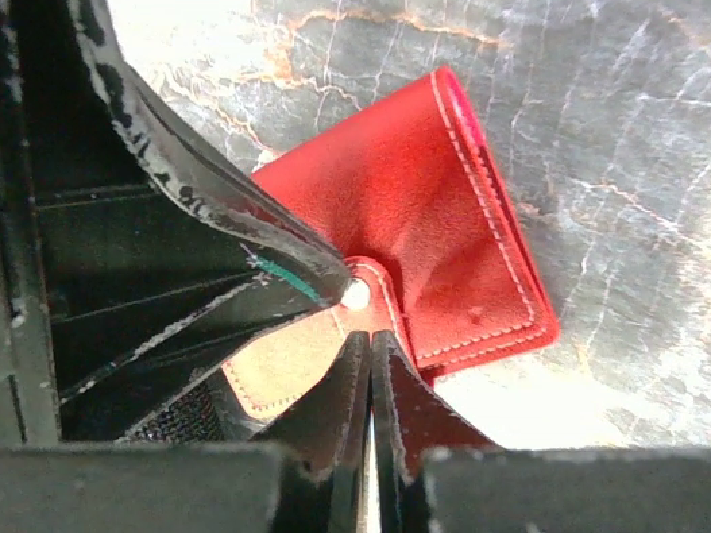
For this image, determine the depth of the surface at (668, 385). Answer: From the lens, the surface at (668, 385) is about 5.9in away.
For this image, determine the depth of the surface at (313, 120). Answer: From the lens, the surface at (313, 120) is about 7.1in away.
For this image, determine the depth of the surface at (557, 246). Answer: From the lens, the surface at (557, 246) is about 6.1in away.
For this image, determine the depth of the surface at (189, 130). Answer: From the lens, the surface at (189, 130) is about 4.3in away.
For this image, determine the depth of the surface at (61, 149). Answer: From the lens, the surface at (61, 149) is about 2.8in away.
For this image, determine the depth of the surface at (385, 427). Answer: From the lens, the surface at (385, 427) is about 3.4in away.
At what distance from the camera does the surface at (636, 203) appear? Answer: The photo places the surface at (636, 203) at a depth of 5.7in.
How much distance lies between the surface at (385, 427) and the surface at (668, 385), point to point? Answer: The straight-line distance between the surface at (385, 427) and the surface at (668, 385) is 4.0in.
